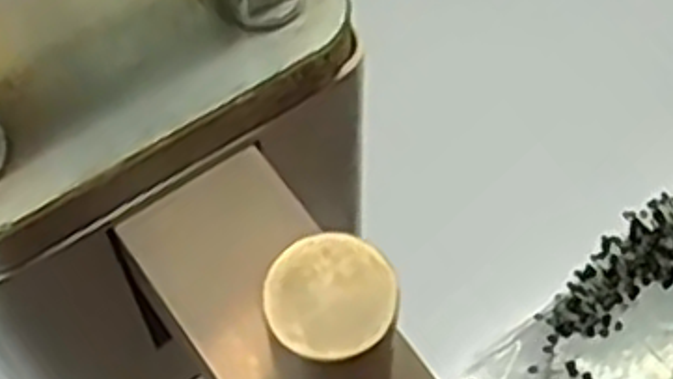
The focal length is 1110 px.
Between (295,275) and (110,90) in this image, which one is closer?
(295,275)

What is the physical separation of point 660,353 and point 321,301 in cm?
21.8

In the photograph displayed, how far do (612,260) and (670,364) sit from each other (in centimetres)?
3.3

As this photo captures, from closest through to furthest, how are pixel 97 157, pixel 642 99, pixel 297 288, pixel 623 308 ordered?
pixel 297 288
pixel 97 157
pixel 623 308
pixel 642 99

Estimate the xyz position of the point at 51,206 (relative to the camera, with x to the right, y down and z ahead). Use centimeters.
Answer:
(-3.4, 0.2, 13.9)

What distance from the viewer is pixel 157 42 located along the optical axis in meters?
0.149

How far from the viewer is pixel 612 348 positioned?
30.8 cm

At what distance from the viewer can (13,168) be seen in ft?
0.458

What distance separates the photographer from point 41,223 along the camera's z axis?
5.51 inches

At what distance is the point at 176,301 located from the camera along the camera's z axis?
0.146 meters

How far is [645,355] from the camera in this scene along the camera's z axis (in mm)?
307

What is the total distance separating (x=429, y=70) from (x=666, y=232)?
195 mm

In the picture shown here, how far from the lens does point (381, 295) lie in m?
0.112

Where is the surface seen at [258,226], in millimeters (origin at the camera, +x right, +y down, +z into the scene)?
(-10, 5, 151)

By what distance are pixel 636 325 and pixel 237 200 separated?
0.190m

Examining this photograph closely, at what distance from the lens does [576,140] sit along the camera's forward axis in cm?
49.9

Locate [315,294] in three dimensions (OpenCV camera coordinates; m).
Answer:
(-0.002, 0.010, 0.113)

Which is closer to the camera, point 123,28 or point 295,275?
point 295,275

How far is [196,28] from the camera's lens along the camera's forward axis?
150 millimetres

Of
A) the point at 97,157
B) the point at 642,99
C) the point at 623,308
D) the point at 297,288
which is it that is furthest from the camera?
the point at 642,99

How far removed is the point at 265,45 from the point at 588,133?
1.212 ft

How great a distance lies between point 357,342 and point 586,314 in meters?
0.214

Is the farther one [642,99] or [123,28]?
[642,99]
